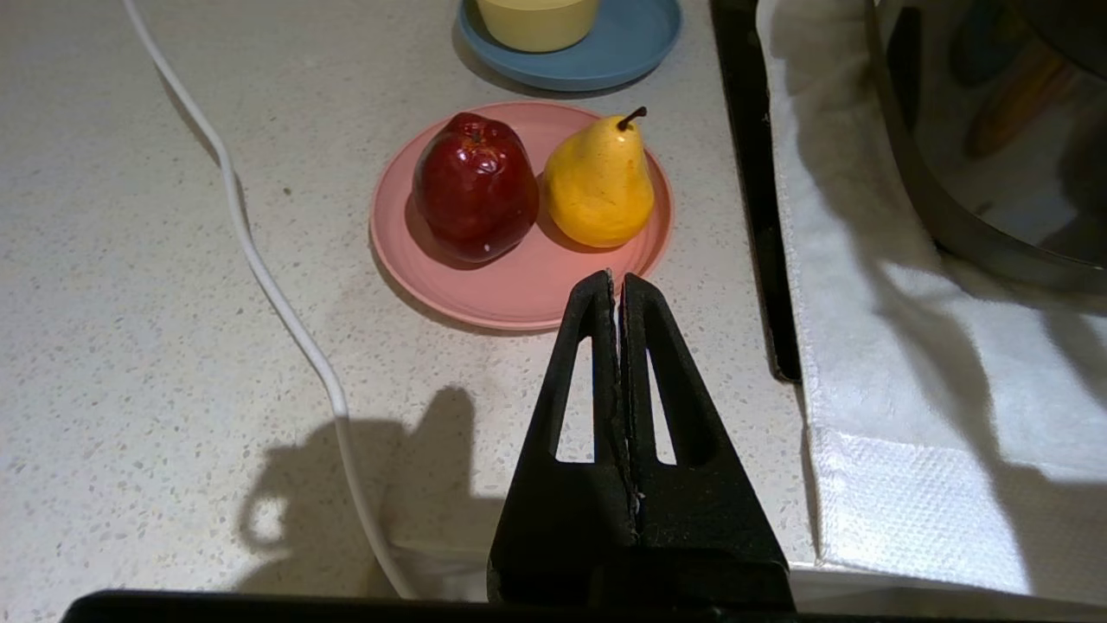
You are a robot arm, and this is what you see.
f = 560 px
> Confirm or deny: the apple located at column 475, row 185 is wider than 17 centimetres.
No.
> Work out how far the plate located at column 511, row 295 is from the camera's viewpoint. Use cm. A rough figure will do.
36 centimetres, roughly.
